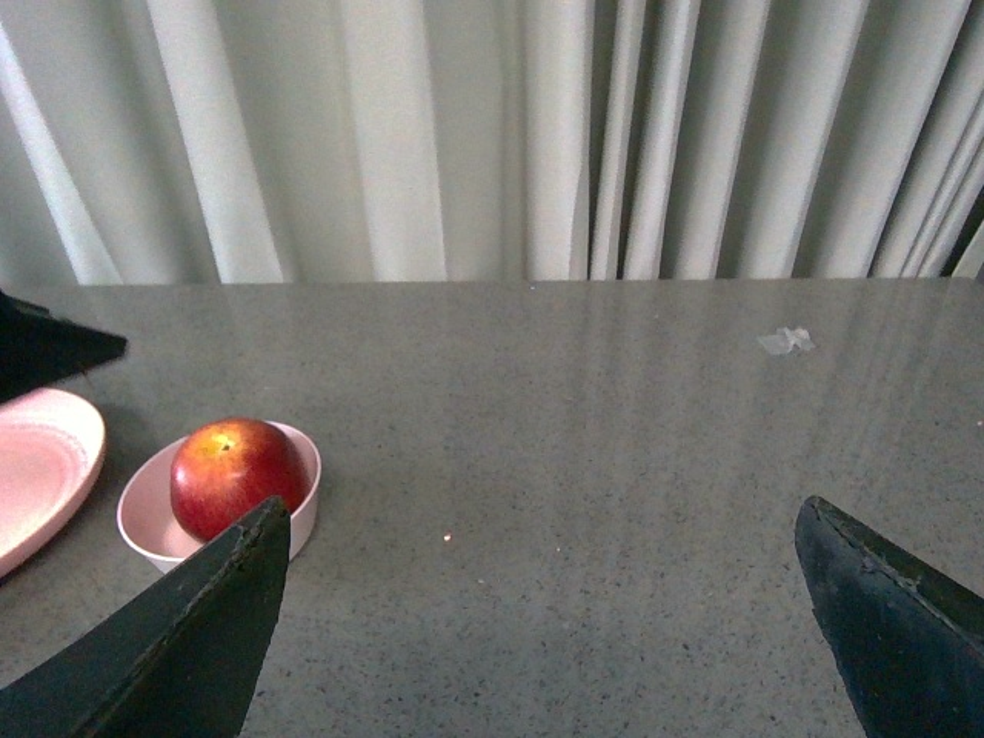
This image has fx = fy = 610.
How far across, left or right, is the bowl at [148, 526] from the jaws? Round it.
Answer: left by 22 cm
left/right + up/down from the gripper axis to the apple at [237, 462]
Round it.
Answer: left by 15 cm, down by 14 cm
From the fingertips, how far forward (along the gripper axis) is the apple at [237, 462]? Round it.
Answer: 20 cm
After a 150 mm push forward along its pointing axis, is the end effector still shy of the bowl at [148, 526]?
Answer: yep
